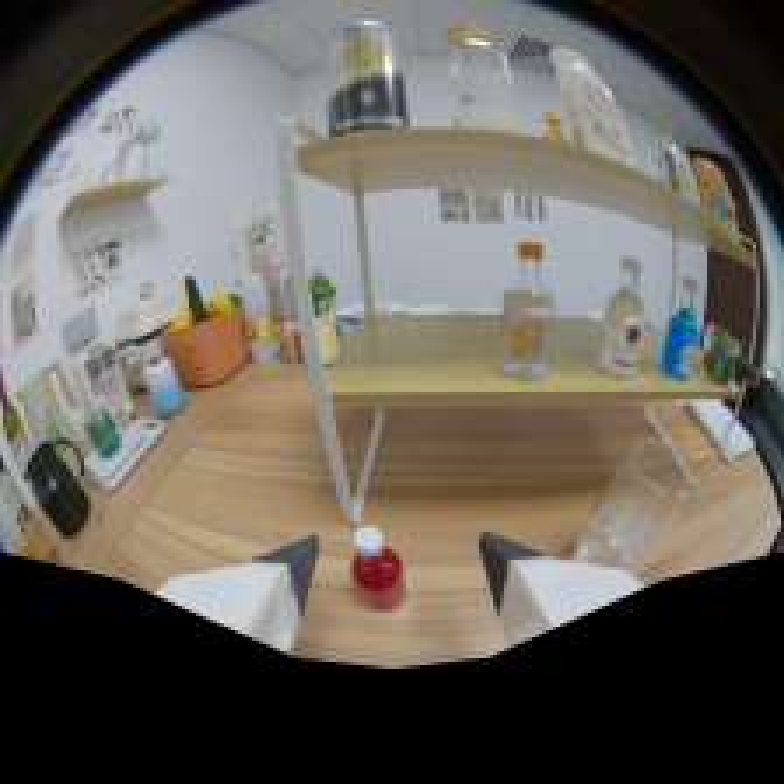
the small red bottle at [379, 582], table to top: 0.10 m
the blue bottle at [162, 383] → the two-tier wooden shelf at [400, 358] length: 0.51 m
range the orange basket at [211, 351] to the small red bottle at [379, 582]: 0.58 m
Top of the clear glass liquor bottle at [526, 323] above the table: 0.25 m
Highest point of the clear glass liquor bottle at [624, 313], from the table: 0.24 m
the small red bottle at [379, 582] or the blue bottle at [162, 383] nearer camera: the small red bottle
